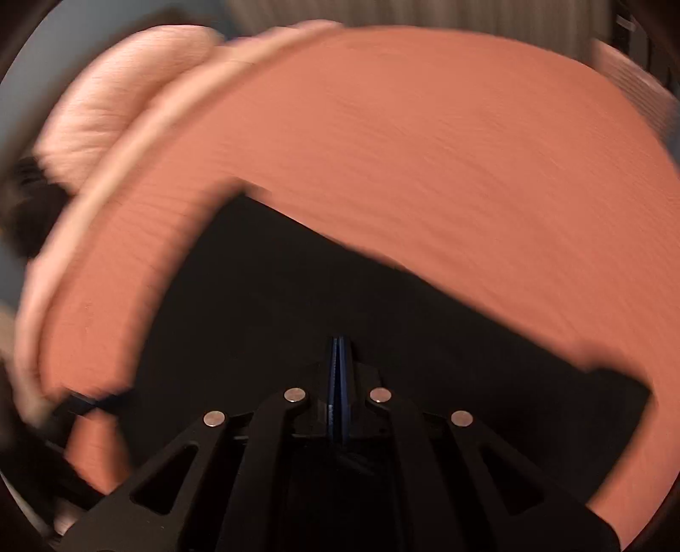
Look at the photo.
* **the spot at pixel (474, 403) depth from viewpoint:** 10 cm
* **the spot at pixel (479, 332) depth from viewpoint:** 11 cm
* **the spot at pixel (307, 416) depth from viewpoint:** 7 cm
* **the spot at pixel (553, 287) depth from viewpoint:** 11 cm
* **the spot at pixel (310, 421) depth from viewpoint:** 7 cm
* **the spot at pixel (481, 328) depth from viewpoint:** 11 cm
